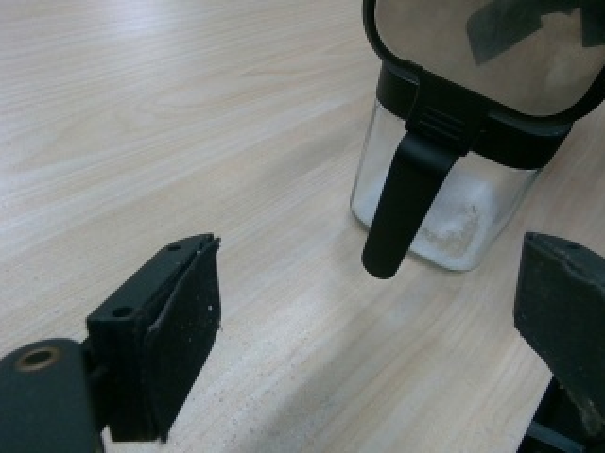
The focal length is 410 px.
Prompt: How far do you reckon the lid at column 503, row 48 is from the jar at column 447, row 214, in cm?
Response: 7.7 centimeters

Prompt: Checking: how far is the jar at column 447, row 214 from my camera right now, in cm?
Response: About 17.2 centimeters.

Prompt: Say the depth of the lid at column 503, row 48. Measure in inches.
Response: That's 4.3 inches.

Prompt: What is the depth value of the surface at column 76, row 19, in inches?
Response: Maybe 13.3 inches.

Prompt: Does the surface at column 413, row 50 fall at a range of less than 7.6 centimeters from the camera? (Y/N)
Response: N

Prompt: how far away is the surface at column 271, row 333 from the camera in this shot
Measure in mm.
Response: About 164 millimeters.

